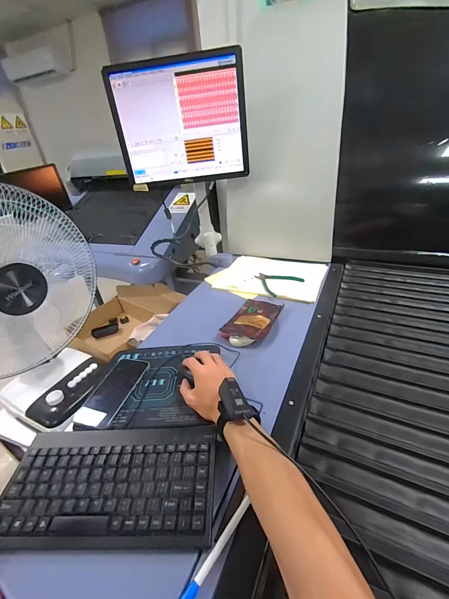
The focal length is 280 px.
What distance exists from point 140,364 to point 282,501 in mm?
409

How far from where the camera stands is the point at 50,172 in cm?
185.5

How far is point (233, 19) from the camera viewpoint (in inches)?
53.31

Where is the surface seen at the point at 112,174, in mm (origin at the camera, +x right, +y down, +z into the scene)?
(-859, -956, 2133)

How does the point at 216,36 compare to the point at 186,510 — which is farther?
the point at 216,36

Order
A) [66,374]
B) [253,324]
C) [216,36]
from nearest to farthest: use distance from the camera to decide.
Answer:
1. [253,324]
2. [66,374]
3. [216,36]

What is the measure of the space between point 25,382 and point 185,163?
846mm

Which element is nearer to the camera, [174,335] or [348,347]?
[348,347]

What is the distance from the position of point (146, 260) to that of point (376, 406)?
4.308 ft

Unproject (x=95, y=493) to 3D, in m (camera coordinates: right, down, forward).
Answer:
(-0.173, 0.259, 0.373)

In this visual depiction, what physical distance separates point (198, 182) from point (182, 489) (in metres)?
0.844

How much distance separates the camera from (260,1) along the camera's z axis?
4.454ft

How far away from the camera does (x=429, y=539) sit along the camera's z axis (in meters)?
0.328

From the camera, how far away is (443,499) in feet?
1.171

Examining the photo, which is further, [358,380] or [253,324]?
[253,324]

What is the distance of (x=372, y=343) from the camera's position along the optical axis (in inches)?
24.38

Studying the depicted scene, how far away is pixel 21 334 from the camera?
790 millimetres

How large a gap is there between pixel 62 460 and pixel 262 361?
0.383 metres

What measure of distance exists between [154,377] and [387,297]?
659 mm

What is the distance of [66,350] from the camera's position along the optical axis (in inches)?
38.26

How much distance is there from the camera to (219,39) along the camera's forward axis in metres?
1.423

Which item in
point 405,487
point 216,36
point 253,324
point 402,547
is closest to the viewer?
point 402,547

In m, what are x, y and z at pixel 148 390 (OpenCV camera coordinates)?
(-0.148, 0.177, 0.543)
